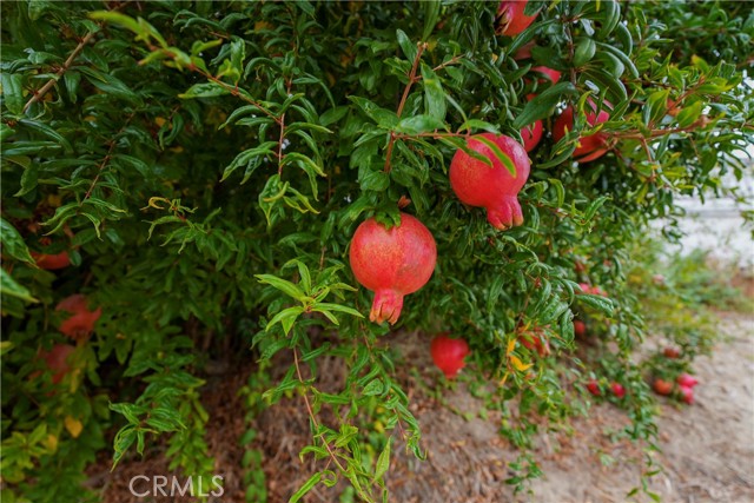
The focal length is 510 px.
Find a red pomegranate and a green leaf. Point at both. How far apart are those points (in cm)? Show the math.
Red pomegranate: pixel (392, 263), depth ≈ 51.1 cm
Green leaf: pixel (543, 104), depth ≈ 51.3 cm
Offset in the image plane ≈ 22.0 cm
Depth offset = 51.3 - 51.1 = 0.2 cm
Total distance = √(offset in the image plane² + depth offset²) = √(22.0² + 0.2²) = 22.0 cm
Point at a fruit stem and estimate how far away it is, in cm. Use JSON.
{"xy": [403, 101], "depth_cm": 45.9}
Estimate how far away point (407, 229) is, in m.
0.519
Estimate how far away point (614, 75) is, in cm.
49.4
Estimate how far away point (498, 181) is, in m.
0.489
